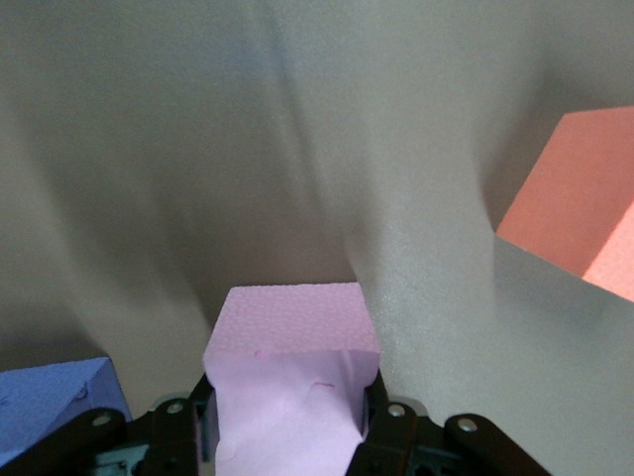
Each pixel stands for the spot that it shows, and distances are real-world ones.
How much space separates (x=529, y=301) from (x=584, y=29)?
0.122 meters

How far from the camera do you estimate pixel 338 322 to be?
14.3 centimetres

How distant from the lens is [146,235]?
175mm

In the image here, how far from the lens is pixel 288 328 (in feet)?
0.461

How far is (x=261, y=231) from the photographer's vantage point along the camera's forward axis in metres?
0.176

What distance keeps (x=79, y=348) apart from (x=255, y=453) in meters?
0.112

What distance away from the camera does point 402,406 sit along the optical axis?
0.381 feet

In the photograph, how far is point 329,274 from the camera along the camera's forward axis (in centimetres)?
18.2

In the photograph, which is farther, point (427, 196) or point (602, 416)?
point (602, 416)

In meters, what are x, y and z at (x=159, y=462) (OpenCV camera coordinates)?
(-0.036, 0.049, 0.085)

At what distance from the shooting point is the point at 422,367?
0.644ft

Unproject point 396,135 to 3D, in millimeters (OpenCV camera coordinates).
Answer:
(33, -46, 167)

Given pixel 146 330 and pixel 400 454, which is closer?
pixel 400 454

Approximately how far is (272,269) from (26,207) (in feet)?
0.372

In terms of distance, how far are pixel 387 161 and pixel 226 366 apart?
10.7 centimetres

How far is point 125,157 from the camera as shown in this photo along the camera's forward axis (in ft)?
0.544

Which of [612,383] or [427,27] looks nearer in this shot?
[427,27]

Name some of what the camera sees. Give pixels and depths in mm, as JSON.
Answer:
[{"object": "pink block", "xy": [289, 382], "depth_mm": 128}]
